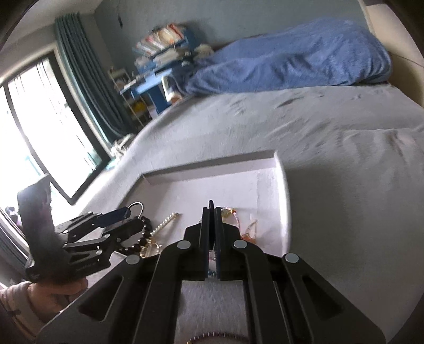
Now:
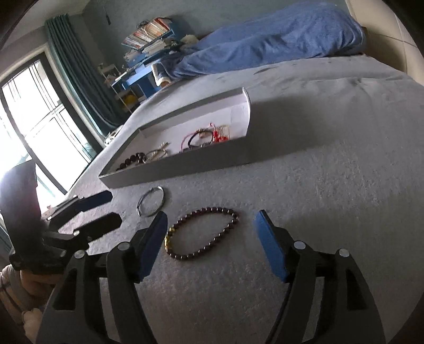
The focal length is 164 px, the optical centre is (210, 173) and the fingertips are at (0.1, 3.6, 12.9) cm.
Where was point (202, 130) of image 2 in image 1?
[223, 211]
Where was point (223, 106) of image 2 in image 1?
[247, 169]
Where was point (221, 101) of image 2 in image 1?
[245, 162]
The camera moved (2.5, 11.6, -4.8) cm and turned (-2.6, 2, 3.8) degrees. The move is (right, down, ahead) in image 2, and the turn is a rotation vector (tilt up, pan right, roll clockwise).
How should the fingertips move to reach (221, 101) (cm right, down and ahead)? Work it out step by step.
Match in image 1: (245, 162)
Lens distortion: too large to triangulate
Depth ~ 31.4 cm
Right of the camera ~ 2.4 cm
Down from the camera ~ -15.0 cm
From the fingertips = (right, down, depth) - fingertips = (2.4, -15.0, 31.4) - (0.1, 3.6, 12.9) = (2.3, -18.6, 18.5) cm
Would the fingertips close on that exact spot? no
